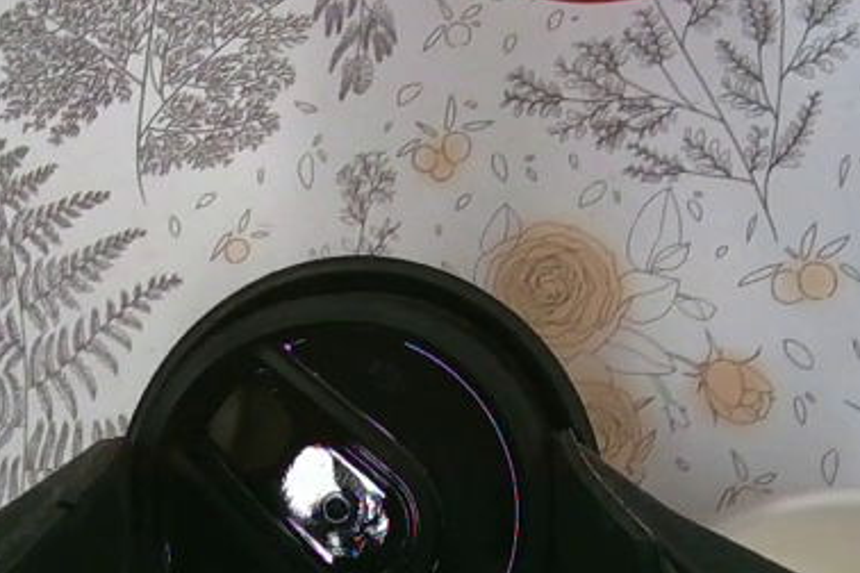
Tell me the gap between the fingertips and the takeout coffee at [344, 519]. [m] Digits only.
0.010

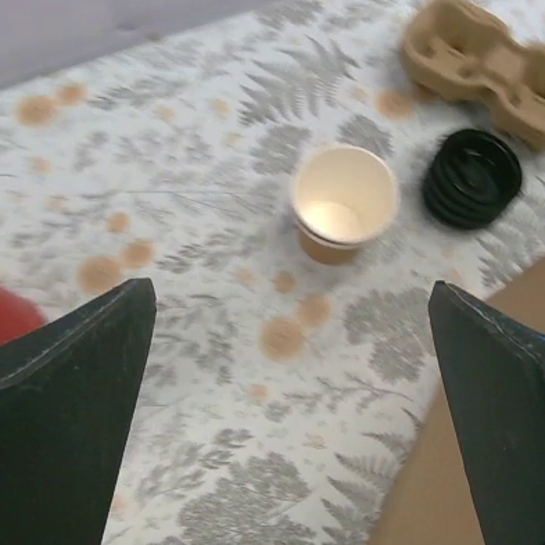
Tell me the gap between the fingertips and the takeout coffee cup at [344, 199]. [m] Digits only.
0.352

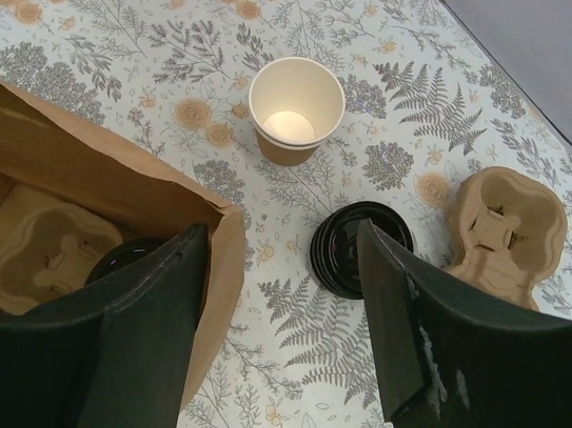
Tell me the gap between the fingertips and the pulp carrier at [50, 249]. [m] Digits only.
0.340

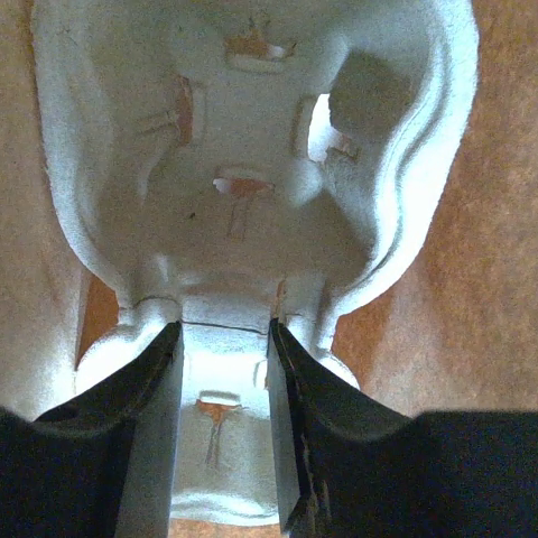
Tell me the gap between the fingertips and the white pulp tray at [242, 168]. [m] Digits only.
0.053

